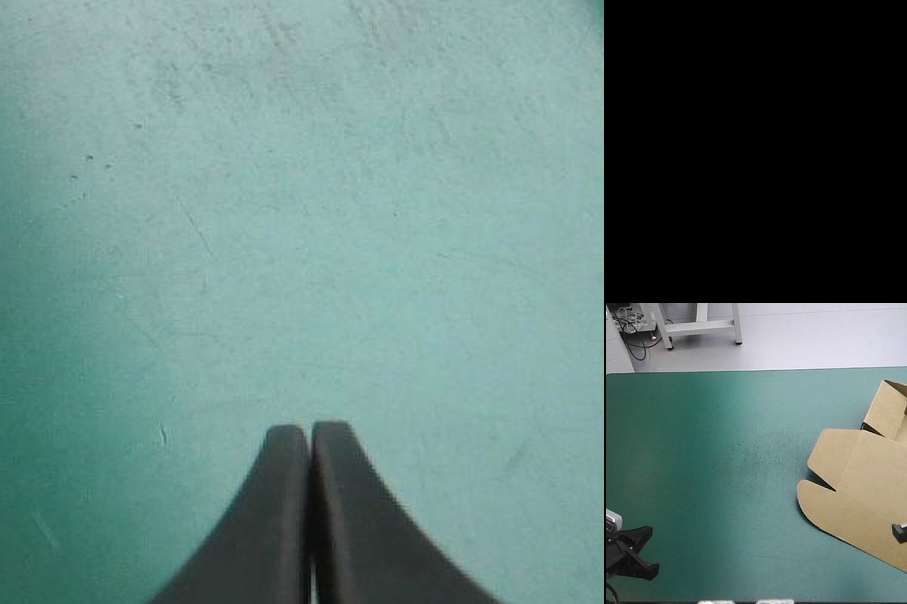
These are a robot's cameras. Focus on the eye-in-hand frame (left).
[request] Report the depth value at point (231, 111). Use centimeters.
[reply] 37.2cm.
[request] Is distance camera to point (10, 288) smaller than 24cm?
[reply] No.
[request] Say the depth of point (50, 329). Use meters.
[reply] 0.311m.
